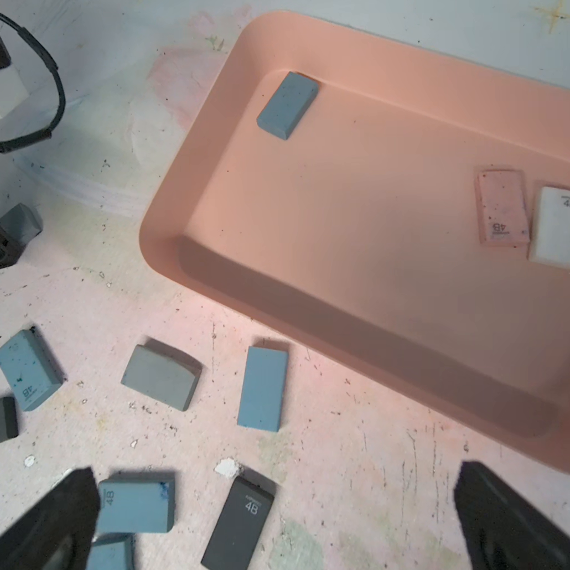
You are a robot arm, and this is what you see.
Estimate how much forward motion is left before the fingertips come level with the grey-blue eraser. Reply in plain English. That'd be 23.1 cm.
what is distance of the storage box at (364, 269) to the camera
Reply in plain English. It's about 24.6 cm away.
Give me the in-plane correction for aiming the gripper at the grey-blue eraser. Reply in plain English. Needs 1.4 cm right and 6.3 cm up to point at the grey-blue eraser.
How much left-right adjustment before the fingers are lined up with the storage box? Reply in plain English. My estimate is 6.3 cm right.
